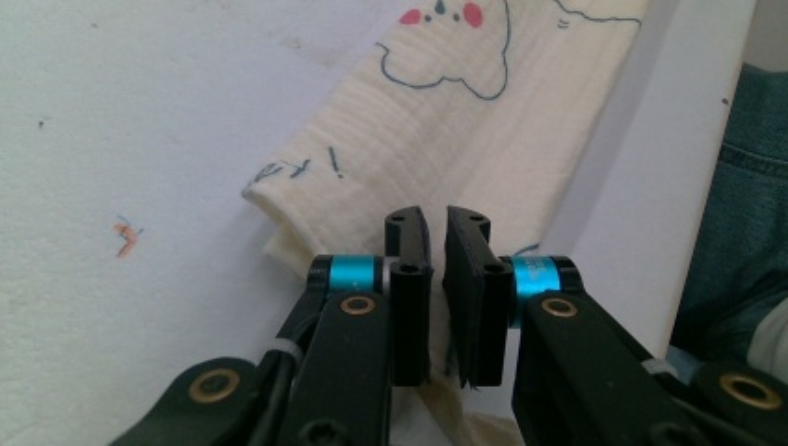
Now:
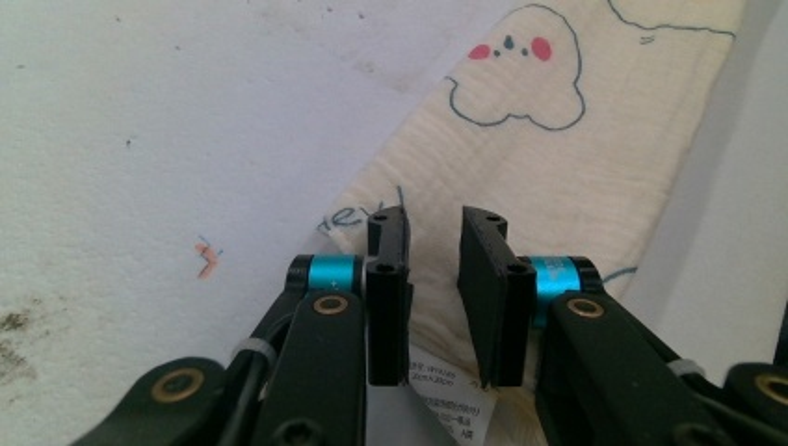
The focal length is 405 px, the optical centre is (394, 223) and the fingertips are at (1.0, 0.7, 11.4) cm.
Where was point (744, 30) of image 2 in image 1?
[651, 17]
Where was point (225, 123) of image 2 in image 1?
[146, 102]
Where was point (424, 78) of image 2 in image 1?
[352, 53]
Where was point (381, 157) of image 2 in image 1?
[312, 124]
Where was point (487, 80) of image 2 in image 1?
[419, 45]
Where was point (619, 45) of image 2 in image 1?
[543, 21]
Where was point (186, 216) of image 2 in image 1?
[105, 196]
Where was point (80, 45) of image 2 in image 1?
out of view
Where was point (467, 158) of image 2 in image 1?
[404, 119]
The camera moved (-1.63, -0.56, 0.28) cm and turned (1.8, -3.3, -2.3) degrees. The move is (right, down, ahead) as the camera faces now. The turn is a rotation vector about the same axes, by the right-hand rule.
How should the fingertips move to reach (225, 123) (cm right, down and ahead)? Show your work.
Match in image 1: (146, 102)
Lens distortion: small
Corrected for the turn = (146, 102) rotated by (-1.8, 3.3, 2.3) degrees = (184, 110)
Disparity in x = 184 - 225 = -41 px
Pixels from centre = 184 - 394 = -210 px
Depth = (focal length × move right - pixels from centre × move ahead) / disparity = (405 × (-1.63) - (-210) × 0.28) / (-41) = (-660.15 - (-58.8)) / (-41) = -601.35 / (-41) = 14.7 cm
Right of the camera = (x - centre x) × depth / focal length = (225 - 394) × 14.7 / 405 = -6.1 cm
Down from the camera = (y - centre y) × depth / focal length = (123 - 223) × 14.7 / 405 = -3.6 cm
From the fingertips = (right, down, depth) - fingertips = (-6.1, -3.6, 14.7) - (1.0, 0.7, 11.4) = (-7.1, -4.3, 3.3) cm
Between the fingers? no
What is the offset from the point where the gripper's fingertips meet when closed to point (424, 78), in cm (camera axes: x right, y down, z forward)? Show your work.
Match in image 1: (352, 53)
Lens distortion: small
Corrected for the turn = (352, 53) rotated by (-1.8, 3.3, 2.3) degrees = (382, 67)
Disparity in x = 382 - 424 = -42 px
Pixels from centre = 382 - 394 = -12 px
Depth = (focal length × move right - pixels from centre × move ahead) / disparity = (405 × (-1.63) - (-12) × 0.28) / (-42) = (-660.15 - (-3.36)) / (-42) = -656.79 / (-42) = 15.6 cm
Right of the camera = (x - centre x) × depth / focal length = (424 - 394) × 15.6 / 405 = 1.2 cm
Down from the camera = (y - centre y) × depth / focal length = (78 - 223) × 15.6 / 405 = -5.6 cm
From the fingertips = (right, down, depth) - fingertips = (1.2, -5.6, 15.6) - (1.0, 0.7, 11.4) = (0.2, -6.3, 4.2) cm
Between the fingers? no
